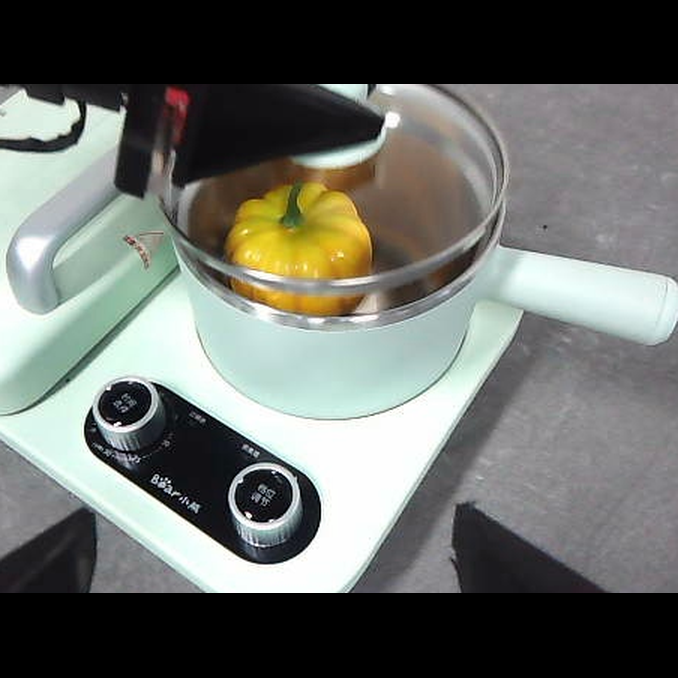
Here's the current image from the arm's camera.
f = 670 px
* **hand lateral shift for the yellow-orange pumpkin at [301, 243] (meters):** 0.015 to the right
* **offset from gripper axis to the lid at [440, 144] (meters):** 0.082 to the right, then 0.054 up
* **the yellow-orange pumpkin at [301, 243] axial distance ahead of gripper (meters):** 0.243
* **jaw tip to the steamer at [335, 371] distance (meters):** 0.191
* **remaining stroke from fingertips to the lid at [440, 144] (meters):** 0.245
